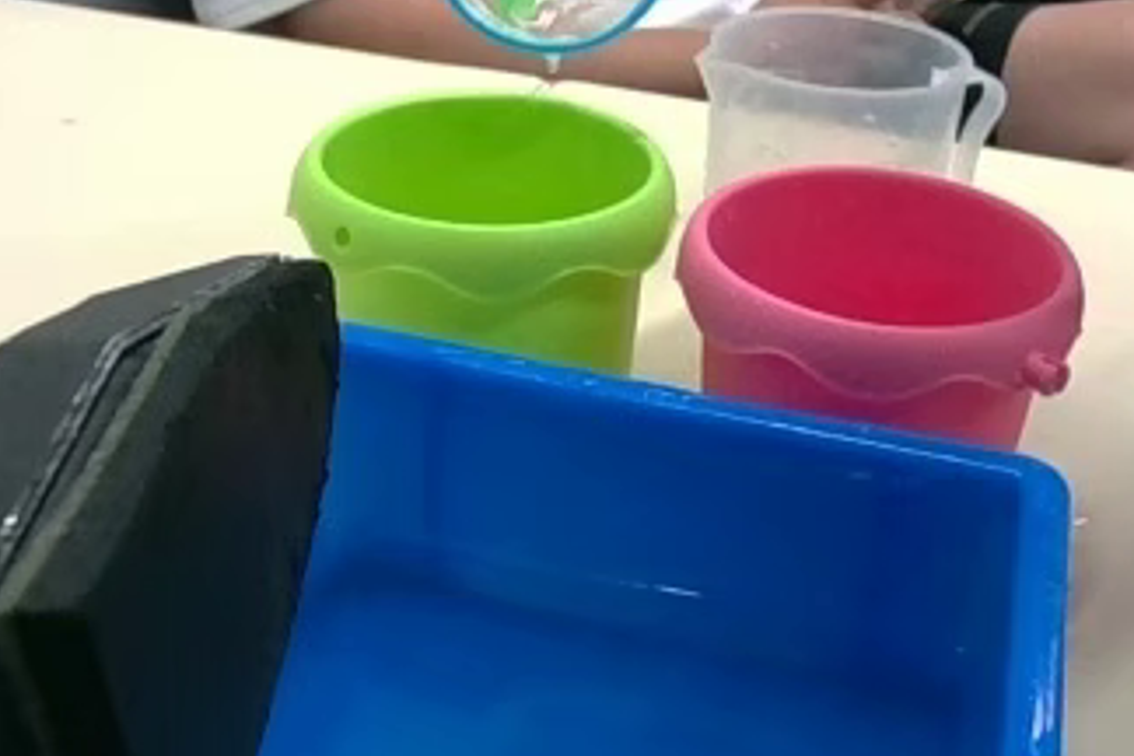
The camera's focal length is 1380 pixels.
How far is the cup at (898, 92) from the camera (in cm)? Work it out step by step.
Physical size ~ 9.3 cm
Opposite edges: (713, 101), (1003, 88)
Apparent size = sqrt((1003 - 713)**2 + (101 - 88)**2) = 290 px
Depth = focal length * physical size / apparent size = 1380 * 9.3 / 290 = 44.3 cm
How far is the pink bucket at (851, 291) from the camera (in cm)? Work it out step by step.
Physical size ~ 10.6 cm
Opposite edges: (682, 260), (1074, 332)
Apparent size = sqrt((1074 - 682)**2 + (332 - 260)**2) = 399 px
Depth = focal length * physical size / apparent size = 1380 * 10.6 / 399 = 36.7 cm
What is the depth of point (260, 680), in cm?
8.2
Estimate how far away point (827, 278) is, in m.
0.43
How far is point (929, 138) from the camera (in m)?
0.43
